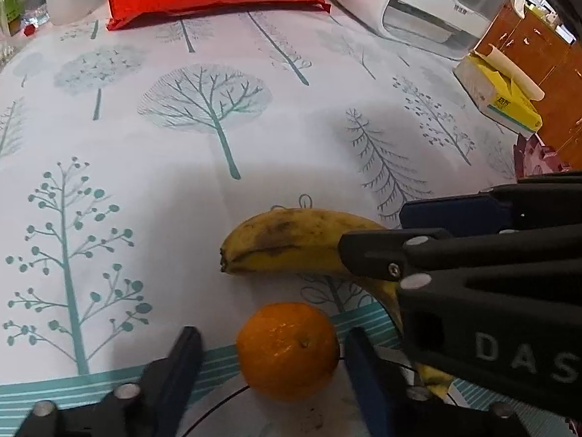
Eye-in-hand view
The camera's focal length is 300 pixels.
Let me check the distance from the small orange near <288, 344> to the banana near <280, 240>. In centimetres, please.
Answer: Roughly 4.4 centimetres.
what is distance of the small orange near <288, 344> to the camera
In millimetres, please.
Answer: I'd say 102 millimetres.
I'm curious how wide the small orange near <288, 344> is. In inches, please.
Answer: Approximately 1.5 inches.
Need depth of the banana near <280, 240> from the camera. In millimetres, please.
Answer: The depth is 125 millimetres.
